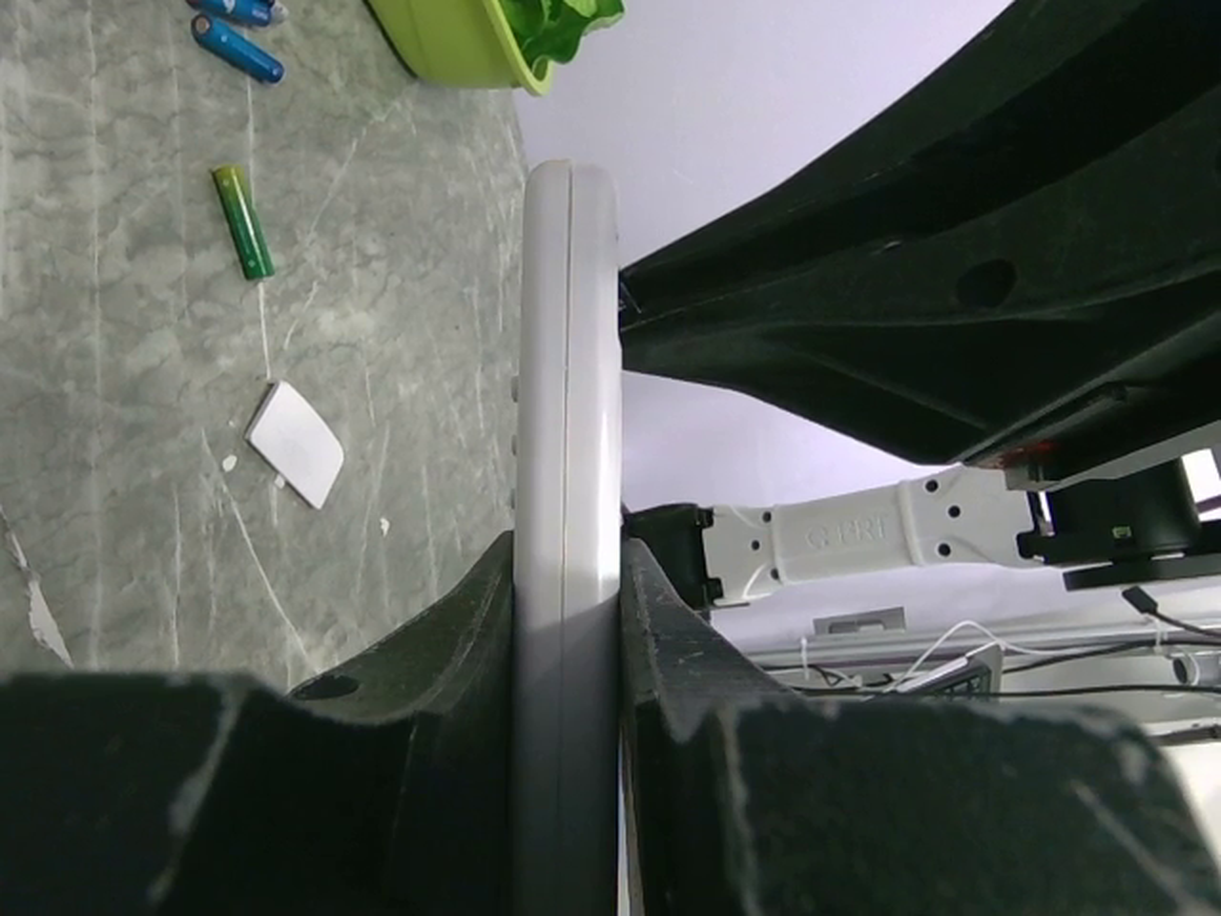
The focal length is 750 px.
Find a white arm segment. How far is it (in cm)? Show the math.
Position in the image: (951, 516)
Edge pixels: (707, 554), (1030, 512)
Span in the image = √((1030 − 707)² + (554 − 512)²) = 326 px
Real span ≈ 19.2 cm
Depth = focal length × real span / span in the image = 750 × 19.2 / 326 = 44.2 cm
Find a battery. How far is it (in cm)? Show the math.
Position in the image: (231, 180)
Edge pixels: (226, 167), (261, 278)
Span in the image = √((261 − 226)² + (278 − 167)²) = 116 px
Real span ≈ 4.3 cm
Depth = focal length × real span / span in the image = 750 × 4.3 / 116 = 27.8 cm
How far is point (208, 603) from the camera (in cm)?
25.6
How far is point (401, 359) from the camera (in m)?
0.415
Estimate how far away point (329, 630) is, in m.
0.318
